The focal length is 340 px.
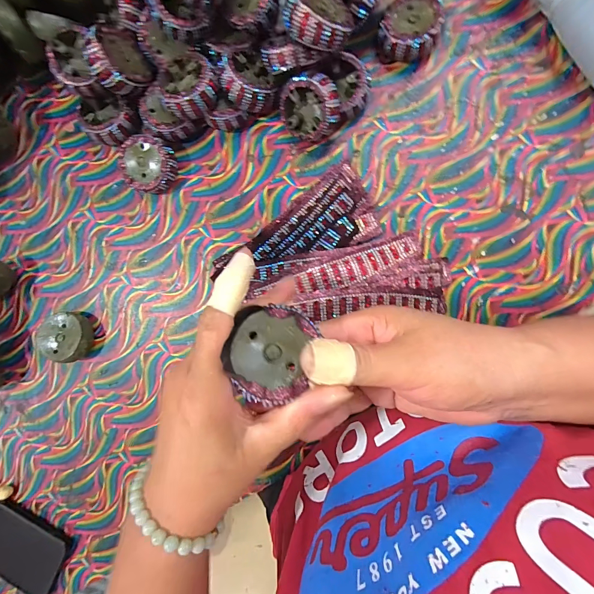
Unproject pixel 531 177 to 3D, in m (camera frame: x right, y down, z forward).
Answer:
(0.211, -0.107, 0.302)

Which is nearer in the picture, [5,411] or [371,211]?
[371,211]

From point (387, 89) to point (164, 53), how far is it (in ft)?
0.704

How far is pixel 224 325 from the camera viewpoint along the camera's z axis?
17.4cm

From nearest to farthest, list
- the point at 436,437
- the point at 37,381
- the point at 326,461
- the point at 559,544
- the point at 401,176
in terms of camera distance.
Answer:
the point at 559,544 < the point at 436,437 < the point at 326,461 < the point at 401,176 < the point at 37,381

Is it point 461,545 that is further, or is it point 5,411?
point 5,411

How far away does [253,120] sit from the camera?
336 millimetres

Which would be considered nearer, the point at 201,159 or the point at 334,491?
the point at 334,491

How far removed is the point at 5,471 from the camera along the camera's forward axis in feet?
1.242

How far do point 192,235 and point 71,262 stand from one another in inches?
5.55

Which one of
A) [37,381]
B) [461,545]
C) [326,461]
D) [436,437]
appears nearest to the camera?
[461,545]

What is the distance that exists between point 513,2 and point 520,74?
2.53 inches

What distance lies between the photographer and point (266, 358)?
0.181 metres

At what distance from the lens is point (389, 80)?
320 millimetres

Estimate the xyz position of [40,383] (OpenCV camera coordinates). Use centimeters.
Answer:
(-28.5, 9.6, 37.2)

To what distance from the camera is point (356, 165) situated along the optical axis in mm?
323

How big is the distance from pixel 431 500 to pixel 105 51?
0.425 metres

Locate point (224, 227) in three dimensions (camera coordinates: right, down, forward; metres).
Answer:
(-0.074, -0.071, 0.341)

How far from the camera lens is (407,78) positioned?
12.45 inches

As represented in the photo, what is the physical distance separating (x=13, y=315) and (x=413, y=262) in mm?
435

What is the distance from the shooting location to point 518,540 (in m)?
0.143

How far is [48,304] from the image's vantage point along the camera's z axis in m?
0.366

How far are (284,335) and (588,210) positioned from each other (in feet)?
1.003
